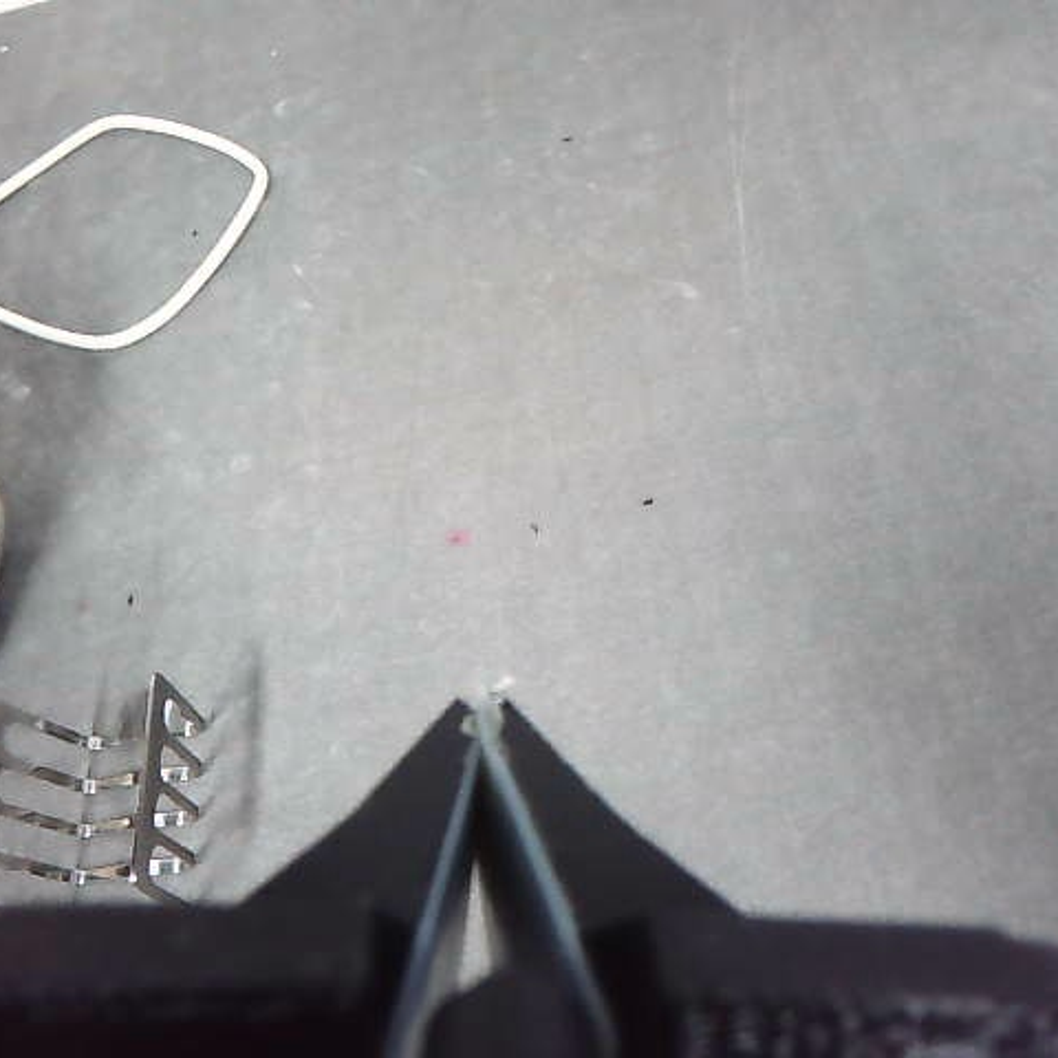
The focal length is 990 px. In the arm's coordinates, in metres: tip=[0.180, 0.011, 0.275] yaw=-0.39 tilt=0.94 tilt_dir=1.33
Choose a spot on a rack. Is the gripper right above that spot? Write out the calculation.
Rack: at (87, 805)
Going straight down, the gripper lands at: (636, 985)
Error right in the picture ≈ -0.227 m
Error up in the picture ≈ 0.073 m
Picture right, in the arm's axes = (cos(yaw), sin(yaw)) = (cos(-0.39), sin(-0.39)) = (0.925, -0.380)
Picture up, in the arm's axes = (-sin(yaw), cos(yaw)) = (0.380, 0.925)
Move = error right × picture right + error up × picture up = -0.227 × (0.925, -0.380) + 0.073 × (0.380, 0.925) = (-0.182, 0.154) m
New position = tip + move = (0.180, 0.011) + (-0.182, 0.154) = (-0.002, 0.165) m
Length of the move = √((-0.182)² + 0.154²) = 0.238 m
Lined up (within 0.02 m)? 0.238 ≥ 0.02, so no
